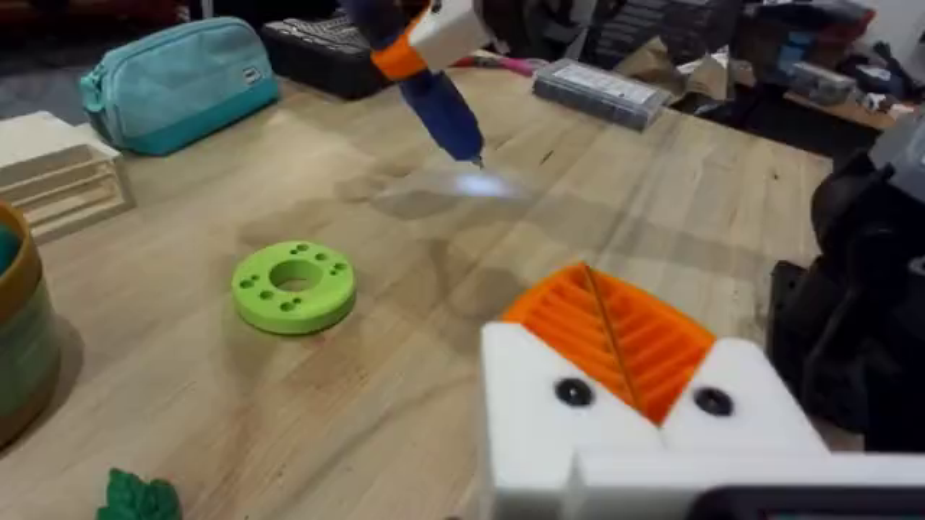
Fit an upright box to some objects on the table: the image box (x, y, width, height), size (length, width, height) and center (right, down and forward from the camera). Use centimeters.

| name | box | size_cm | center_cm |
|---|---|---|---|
| green round disc | [231, 241, 125, 94] | [8.2, 8.2, 2.1] | [-12.4, 2.4, 39.0] |

